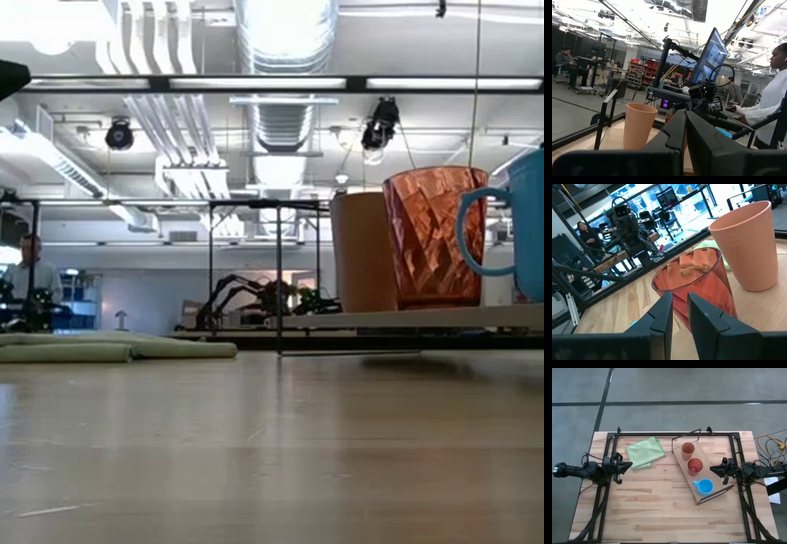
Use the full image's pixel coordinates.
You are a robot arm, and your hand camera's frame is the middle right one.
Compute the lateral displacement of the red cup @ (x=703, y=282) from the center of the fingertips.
About 23 millimetres right.
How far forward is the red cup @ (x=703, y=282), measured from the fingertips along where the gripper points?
45 millimetres or so.
